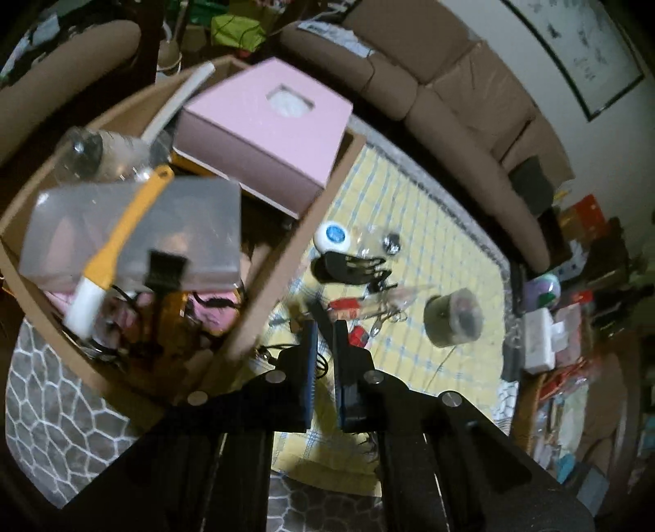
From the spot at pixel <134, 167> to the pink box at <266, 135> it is 12.5cm.
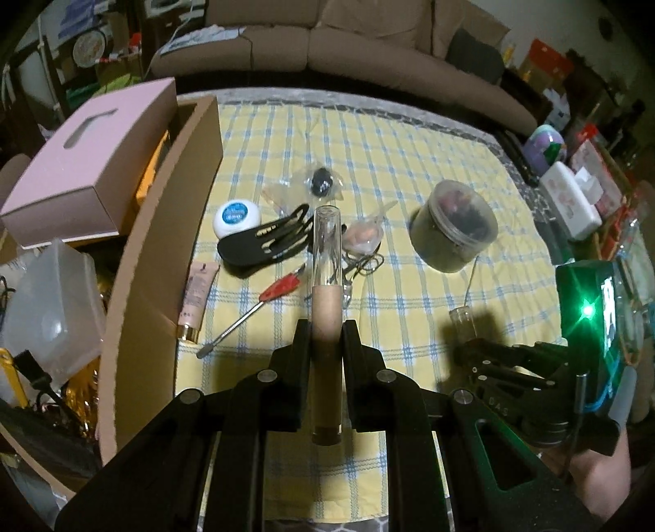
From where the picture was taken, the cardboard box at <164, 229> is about 14.9cm away.
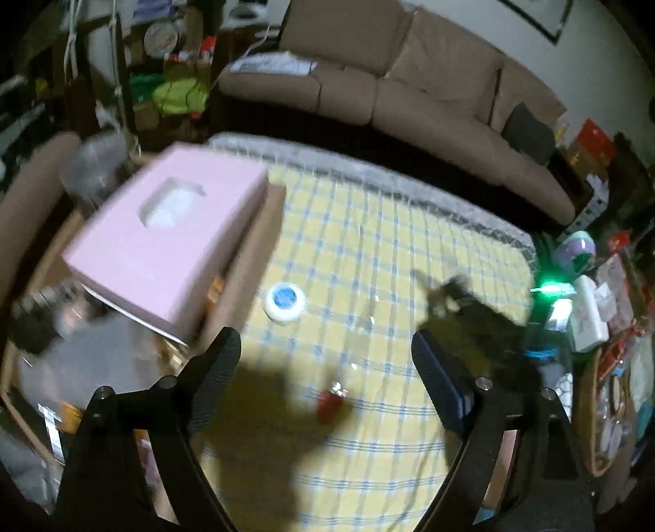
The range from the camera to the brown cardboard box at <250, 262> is 20.0cm.
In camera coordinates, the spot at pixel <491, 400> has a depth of 6.0cm.
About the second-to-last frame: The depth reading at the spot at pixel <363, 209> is 27.8cm.
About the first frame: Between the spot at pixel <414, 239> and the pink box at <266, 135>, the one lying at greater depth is the spot at pixel <414, 239>.
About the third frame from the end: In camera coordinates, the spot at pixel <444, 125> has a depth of 86.7cm.
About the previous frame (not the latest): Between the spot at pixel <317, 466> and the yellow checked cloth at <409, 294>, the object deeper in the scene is the yellow checked cloth at <409, 294>.
